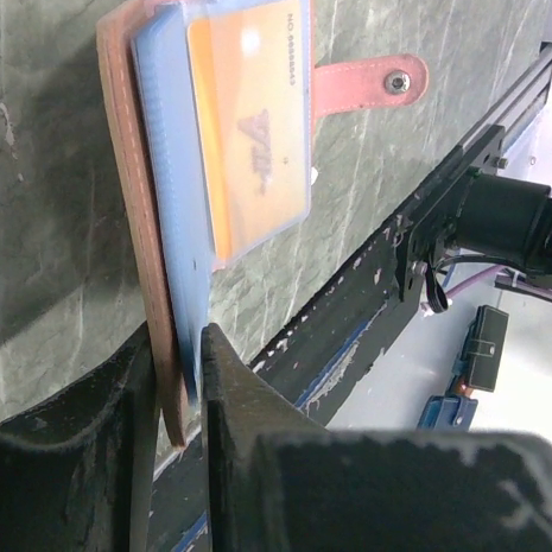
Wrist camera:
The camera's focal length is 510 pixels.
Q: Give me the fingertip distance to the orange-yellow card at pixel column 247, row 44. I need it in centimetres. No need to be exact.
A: 10 cm
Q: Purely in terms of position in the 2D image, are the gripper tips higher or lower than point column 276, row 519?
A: higher
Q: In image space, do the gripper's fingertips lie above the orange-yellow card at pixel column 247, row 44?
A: no
